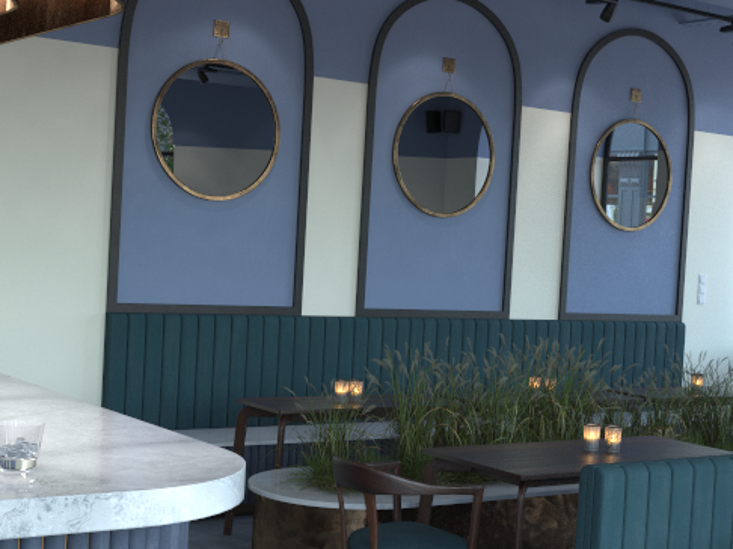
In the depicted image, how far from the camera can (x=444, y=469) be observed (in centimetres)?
586

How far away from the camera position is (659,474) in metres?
4.52

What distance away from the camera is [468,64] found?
365 inches

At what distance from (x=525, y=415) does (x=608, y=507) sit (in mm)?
2499

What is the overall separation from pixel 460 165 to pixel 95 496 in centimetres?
666

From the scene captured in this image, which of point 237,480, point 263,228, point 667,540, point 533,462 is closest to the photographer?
point 237,480

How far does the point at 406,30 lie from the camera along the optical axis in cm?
898

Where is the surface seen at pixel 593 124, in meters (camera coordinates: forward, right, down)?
(9.93, 1.70, -1.12)

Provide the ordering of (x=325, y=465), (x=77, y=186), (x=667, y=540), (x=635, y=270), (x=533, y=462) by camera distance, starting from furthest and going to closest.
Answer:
(x=635, y=270) → (x=77, y=186) → (x=325, y=465) → (x=533, y=462) → (x=667, y=540)

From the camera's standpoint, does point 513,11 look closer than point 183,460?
No

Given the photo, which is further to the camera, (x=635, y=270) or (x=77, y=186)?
(x=635, y=270)

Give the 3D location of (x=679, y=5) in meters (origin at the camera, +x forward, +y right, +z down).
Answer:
(10.36, 2.45, -2.11)

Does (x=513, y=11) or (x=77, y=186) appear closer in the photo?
(x=77, y=186)

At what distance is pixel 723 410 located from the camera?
7.88 m

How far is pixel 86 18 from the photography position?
3.67 meters

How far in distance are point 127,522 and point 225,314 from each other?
5474mm

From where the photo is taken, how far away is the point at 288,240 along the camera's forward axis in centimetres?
858

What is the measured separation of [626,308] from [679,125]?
59.8 inches

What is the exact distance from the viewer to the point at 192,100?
8157mm

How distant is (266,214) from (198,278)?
0.60 m

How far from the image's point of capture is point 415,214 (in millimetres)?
9102

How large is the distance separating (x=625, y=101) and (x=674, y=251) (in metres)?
1.28

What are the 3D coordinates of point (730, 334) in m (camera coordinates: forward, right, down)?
(10.89, 3.02, 0.49)
